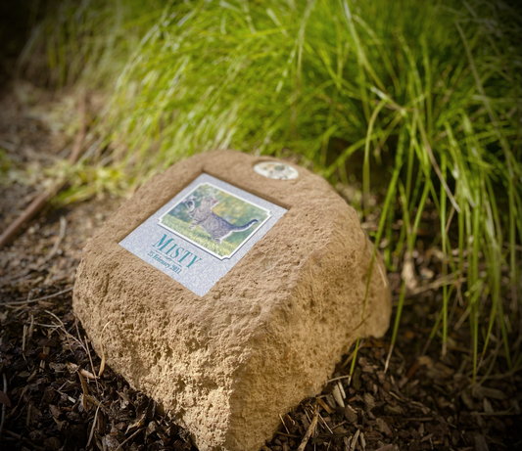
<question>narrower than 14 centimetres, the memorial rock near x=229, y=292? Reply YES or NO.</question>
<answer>NO.</answer>
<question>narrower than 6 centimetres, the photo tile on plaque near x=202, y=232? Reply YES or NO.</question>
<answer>NO.</answer>
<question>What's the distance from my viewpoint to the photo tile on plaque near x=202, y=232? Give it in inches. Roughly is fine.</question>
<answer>Approx. 23 inches.</answer>
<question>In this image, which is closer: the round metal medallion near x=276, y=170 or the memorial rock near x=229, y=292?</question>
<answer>The memorial rock.</answer>
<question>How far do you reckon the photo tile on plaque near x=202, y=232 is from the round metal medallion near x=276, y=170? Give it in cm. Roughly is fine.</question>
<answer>Approx. 13 centimetres.</answer>
